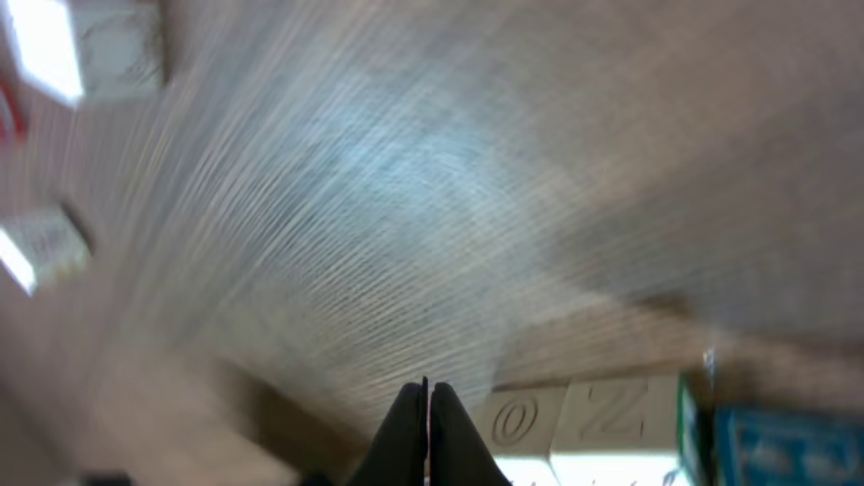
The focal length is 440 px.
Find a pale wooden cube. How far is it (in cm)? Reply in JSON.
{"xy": [43, 247], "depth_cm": 23.7}
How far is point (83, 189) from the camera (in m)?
0.228
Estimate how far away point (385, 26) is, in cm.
11.2
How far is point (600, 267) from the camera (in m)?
0.113
